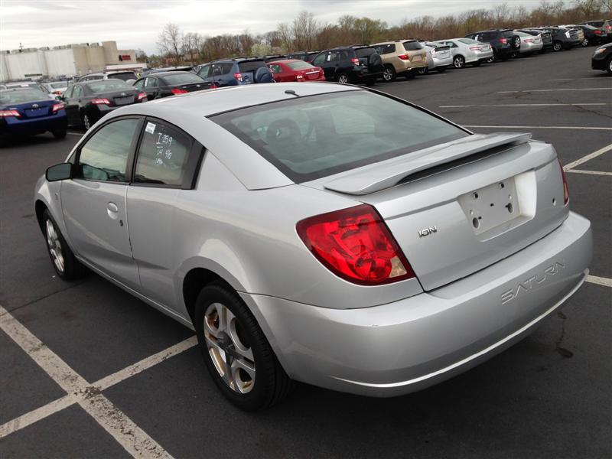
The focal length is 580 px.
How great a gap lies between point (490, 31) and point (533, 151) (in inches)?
1210

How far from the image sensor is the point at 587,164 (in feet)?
23.6

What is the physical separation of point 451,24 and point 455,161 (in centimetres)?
7986

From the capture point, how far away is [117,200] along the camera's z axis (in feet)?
12.0

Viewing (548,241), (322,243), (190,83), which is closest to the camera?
(322,243)

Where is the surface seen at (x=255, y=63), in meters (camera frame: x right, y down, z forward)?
(-1.69, -5.59, 19.41)

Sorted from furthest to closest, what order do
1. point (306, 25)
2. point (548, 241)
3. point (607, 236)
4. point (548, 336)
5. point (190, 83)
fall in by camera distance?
1. point (306, 25)
2. point (190, 83)
3. point (607, 236)
4. point (548, 336)
5. point (548, 241)

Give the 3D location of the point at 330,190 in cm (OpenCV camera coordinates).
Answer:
(10, -17, 250)

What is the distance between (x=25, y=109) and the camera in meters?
15.1

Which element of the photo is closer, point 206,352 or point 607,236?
point 206,352

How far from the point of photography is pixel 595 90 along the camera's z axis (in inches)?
566

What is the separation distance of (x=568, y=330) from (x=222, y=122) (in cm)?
240

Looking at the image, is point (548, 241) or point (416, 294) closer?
point (416, 294)

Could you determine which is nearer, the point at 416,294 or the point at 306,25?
the point at 416,294

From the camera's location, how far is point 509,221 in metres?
2.67

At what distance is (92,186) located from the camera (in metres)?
4.02

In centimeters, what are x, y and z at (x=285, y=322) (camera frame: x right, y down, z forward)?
(-9, 40, 245)

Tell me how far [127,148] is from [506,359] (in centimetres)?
266

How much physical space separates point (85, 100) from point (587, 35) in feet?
107

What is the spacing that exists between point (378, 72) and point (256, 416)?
73.9ft

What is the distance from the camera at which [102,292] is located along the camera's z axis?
15.8 ft

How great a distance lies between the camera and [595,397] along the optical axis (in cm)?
284

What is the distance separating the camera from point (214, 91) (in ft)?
12.8
